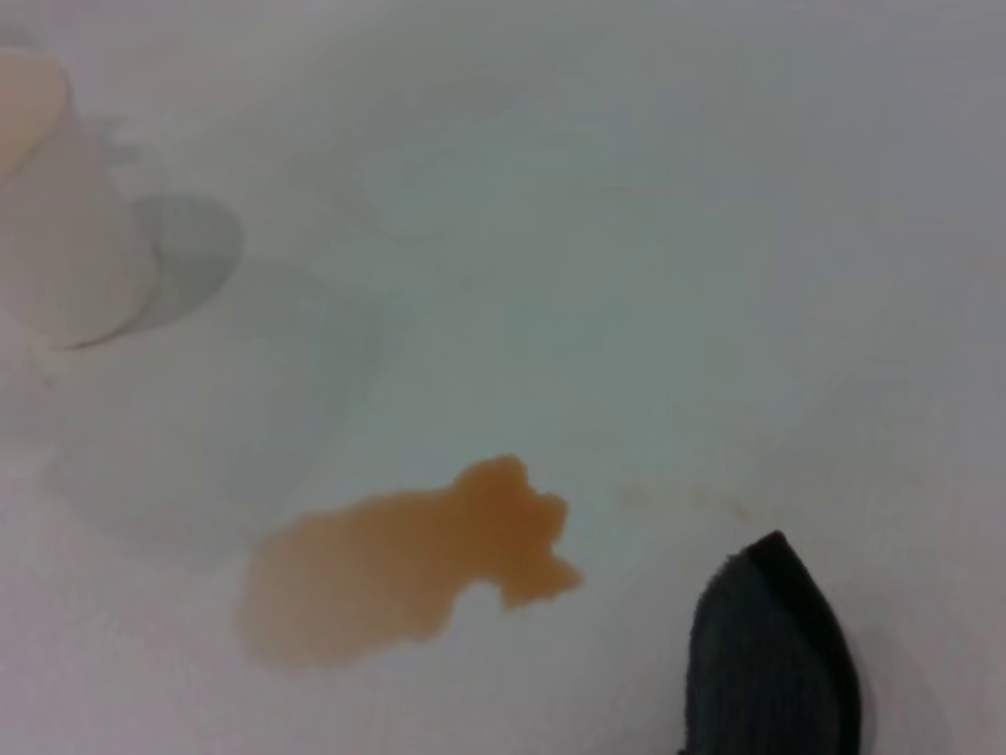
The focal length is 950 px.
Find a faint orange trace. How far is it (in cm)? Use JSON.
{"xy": [357, 581], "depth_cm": 26.9}
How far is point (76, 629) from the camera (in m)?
0.27
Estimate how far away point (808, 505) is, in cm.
26.0
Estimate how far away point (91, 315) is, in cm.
33.0
